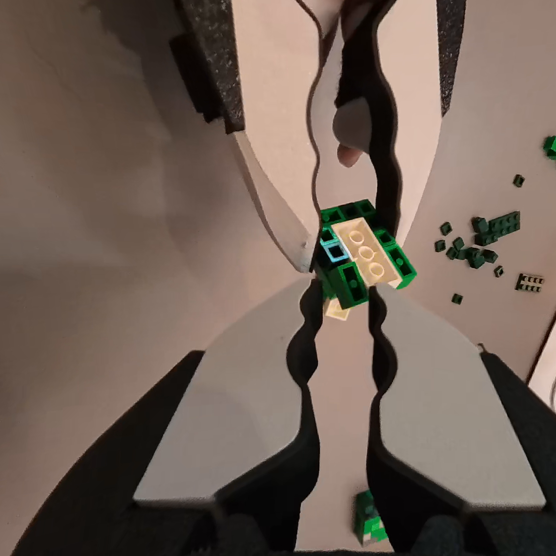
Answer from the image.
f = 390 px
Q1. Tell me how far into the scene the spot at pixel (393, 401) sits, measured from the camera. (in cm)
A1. about 7.5 cm

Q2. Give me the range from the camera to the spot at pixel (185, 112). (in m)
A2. about 0.229 m

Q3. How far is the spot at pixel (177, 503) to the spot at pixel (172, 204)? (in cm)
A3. about 19.4 cm

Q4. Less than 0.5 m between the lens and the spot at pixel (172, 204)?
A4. yes

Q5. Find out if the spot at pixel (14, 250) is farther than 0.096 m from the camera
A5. yes

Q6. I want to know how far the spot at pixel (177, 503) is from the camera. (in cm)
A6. about 6.3 cm

